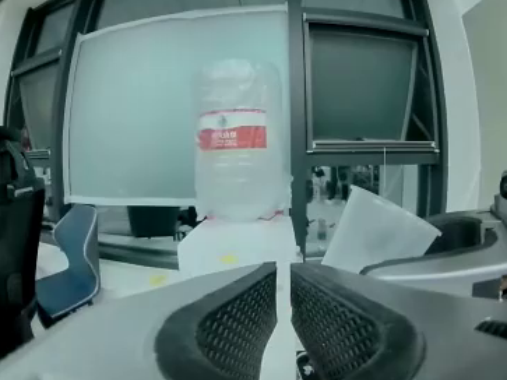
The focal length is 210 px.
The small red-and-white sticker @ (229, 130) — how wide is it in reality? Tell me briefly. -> From the image, the width of the small red-and-white sticker @ (229, 130) is estimated at 9.4 cm.
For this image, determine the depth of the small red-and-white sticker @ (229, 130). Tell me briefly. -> From the lens, the small red-and-white sticker @ (229, 130) is about 50.8 cm away.
